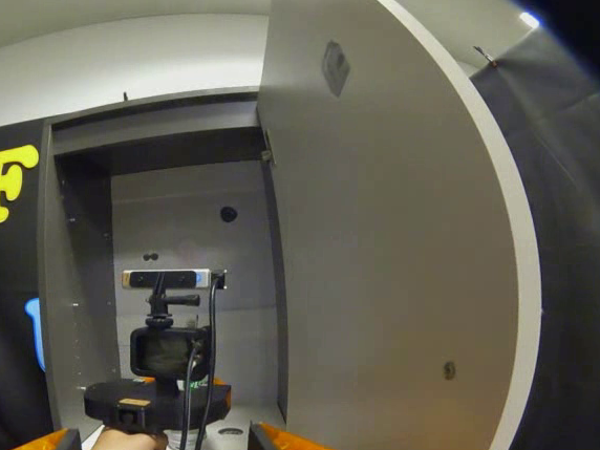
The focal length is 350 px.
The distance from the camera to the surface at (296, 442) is 11.3 cm.
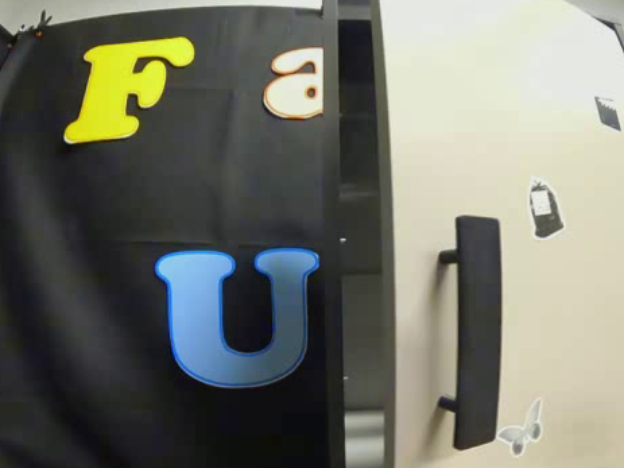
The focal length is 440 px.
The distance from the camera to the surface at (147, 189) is 81.2 cm.
